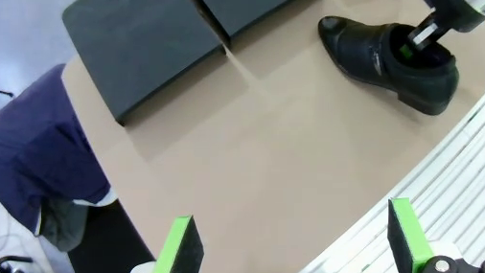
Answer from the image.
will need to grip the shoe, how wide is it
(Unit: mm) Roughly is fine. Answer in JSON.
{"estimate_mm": 104}

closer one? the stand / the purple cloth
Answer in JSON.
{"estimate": "stand"}

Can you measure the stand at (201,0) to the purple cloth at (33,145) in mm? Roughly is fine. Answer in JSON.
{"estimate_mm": 698}

